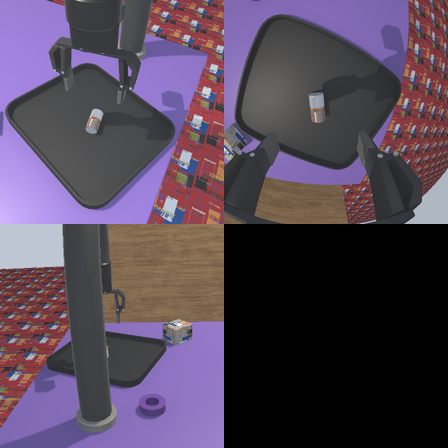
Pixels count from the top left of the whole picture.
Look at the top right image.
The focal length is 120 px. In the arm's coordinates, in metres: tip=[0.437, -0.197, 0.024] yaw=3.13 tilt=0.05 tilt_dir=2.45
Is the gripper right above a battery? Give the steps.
Battery: pixel (317, 107)
Where the gripper would land: (317, 113)
Gap right in the picture ≈ 0.000 m
Gap up in the picture ≈ 0.011 m
Picture right, in the arm's axes = (cos(yaw), sin(yaw)) = (cos(3.13), sin(3.13)) = (-1.000, 0.012)
Picture up, in the arm's axes = (-sin(yaw), cos(yaw)) = (-0.012, -1.000)
Move = gap right × picture right + gap up × picture up = 0.000 × (-1.000, 0.012) + 0.011 × (-0.012, -1.000) = (0.000, -0.011) m
New position = tip + move = (0.437, -0.197) + (0.000, -0.011) = (0.437, -0.208) m
Distance to move = √(0.000² + (-0.011)²) = 0.011 m
Lined up (within 0.02 m)? 0.011 < 0.02, so yes
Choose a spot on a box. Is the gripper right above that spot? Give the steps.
Box: pixel (230, 142)
Where the gripper would land: (317, 113)
Gap right in the picture ≈ -0.209 m
Gap up in the picture ≈ -0.061 m
Picture right, in the arm's axes = (cos(yaw), sin(yaw)) = (cos(3.13), sin(3.13)) = (-1.000, 0.012)
Picture up, in the arm's axes = (-sin(yaw), cos(yaw)) = (-0.012, -1.000)
Move = gap right × picture right + gap up × picture up = -0.209 × (-1.000, 0.012) + (-0.061) × (-0.012, -1.000) = (0.210, 0.058) m
New position = tip + move = (0.437, -0.197) + (0.210, 0.058) = (0.647, -0.139) m
Distance to move = √(0.210² + 0.058²) = 0.218 m
Lined up (within 0.02 m)? 0.218 ≥ 0.02, so no
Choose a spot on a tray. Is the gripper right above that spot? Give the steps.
Tray: pixel (302, 71)
Where the gripper would land: (317, 113)
Gap right in the picture ≈ -0.026 m
Gap up in the picture ≈ 0.072 m
Picture right, in the arm's axes = (cos(yaw), sin(yaw)) = (cos(3.13), sin(3.13)) = (-1.000, 0.012)
Picture up, in the arm's axes = (-sin(yaw), cos(yaw)) = (-0.012, -1.000)
Move = gap right × picture right + gap up × picture up = -0.026 × (-1.000, 0.012) + 0.072 × (-0.012, -1.000) = (0.025, -0.072) m
New position = tip + move = (0.437, -0.197) + (0.025, -0.072) = (0.462, -0.269) m
Distance to move = √(0.025² + (-0.072)²) = 0.076 m
Lined up (within 0.02 m)? 0.076 ≥ 0.02, so no
